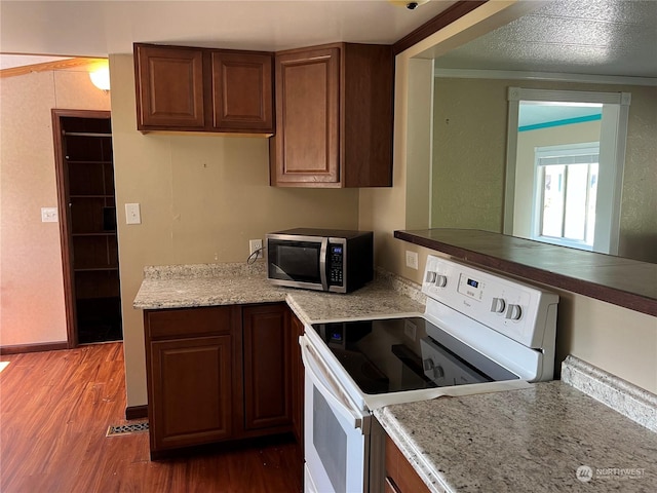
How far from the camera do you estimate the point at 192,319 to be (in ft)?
7.83

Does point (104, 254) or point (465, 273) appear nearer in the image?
point (465, 273)

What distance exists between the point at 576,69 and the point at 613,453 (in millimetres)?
2939

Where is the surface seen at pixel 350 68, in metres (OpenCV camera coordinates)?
(0.11, -0.86, 2.44)

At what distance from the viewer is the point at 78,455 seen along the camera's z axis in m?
2.54

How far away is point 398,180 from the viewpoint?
251cm

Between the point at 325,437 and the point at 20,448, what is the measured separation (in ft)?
6.09

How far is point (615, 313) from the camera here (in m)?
1.29

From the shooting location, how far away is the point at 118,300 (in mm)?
5074

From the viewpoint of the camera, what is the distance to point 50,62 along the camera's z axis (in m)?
3.72

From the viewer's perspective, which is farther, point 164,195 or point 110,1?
point 164,195

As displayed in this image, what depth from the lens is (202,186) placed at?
286cm

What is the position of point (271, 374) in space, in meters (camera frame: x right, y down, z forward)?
(-0.29, 0.65, 2.55)

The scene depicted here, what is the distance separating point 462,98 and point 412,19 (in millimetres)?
1343

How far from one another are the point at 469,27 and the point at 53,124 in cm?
323

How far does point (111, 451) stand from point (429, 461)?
2.13 m

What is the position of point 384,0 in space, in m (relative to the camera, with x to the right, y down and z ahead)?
(0.20, -0.89, 1.82)

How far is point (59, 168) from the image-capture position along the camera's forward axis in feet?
12.6

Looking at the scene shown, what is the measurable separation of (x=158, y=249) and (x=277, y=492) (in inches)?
56.4

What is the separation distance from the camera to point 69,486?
229 cm

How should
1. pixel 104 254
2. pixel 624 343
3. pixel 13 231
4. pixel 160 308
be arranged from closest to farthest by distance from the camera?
pixel 624 343 → pixel 160 308 → pixel 13 231 → pixel 104 254

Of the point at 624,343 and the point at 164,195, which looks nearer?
the point at 624,343

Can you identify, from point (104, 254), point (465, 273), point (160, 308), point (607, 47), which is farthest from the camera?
point (104, 254)
